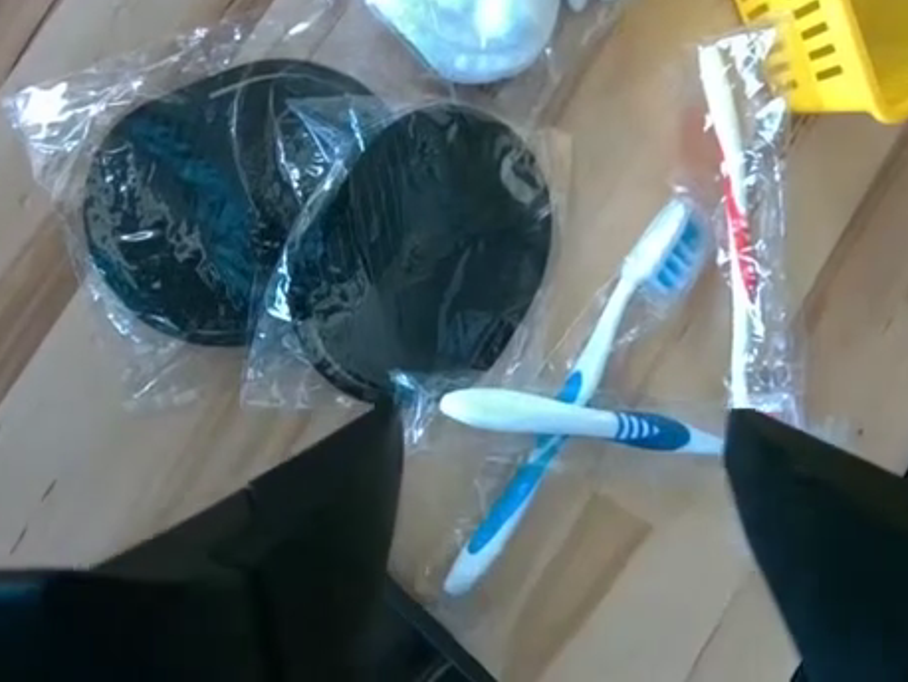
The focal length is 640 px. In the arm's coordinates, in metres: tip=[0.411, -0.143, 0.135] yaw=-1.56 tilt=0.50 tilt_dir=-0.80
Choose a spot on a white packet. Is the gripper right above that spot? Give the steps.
White packet: pixel (464, 10)
Where the gripper would land: (422, 386)
Offset right in the picture ≈ 0.010 m
Offset up in the picture ≈ 0.114 m
Picture right, in the arm's axes = (cos(yaw), sin(yaw)) = (cos(-1.56), sin(-1.56)) = (0.011, -1.000)
Picture up, in the arm's axes = (-sin(yaw), cos(yaw)) = (1.000, 0.011)
Move = offset right × picture right + offset up × picture up = 0.010 × (0.011, -1.000) + 0.114 × (1.000, 0.011) = (0.114, -0.009) m
Goal = tip + move = (0.411, -0.143) + (0.114, -0.009) = (0.525, -0.152) m
Distance to move = √(0.114² + (-0.009)²) = 0.114 m
Lined up (within 0.02 m)? 0.114 ≥ 0.02, so no
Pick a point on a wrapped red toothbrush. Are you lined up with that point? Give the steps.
Wrapped red toothbrush: pixel (740, 228)
Where the gripper would land: (422, 386)
Offset right in the picture ≈ 0.110 m
Offset up in the picture ≈ 0.053 m
Picture right, in the arm's axes = (cos(yaw), sin(yaw)) = (cos(-1.56), sin(-1.56)) = (0.011, -1.000)
Picture up, in the arm's axes = (-sin(yaw), cos(yaw)) = (1.000, 0.011)
Move = offset right × picture right + offset up × picture up = 0.110 × (0.011, -1.000) + 0.053 × (1.000, 0.011) = (0.054, -0.109) m
Goal = tip + move = (0.411, -0.143) + (0.054, -0.109) = (0.465, -0.252) m
Distance to move = √(0.054² + (-0.109)²) = 0.122 m
Lined up (within 0.02 m)? 0.122 ≥ 0.02, so no
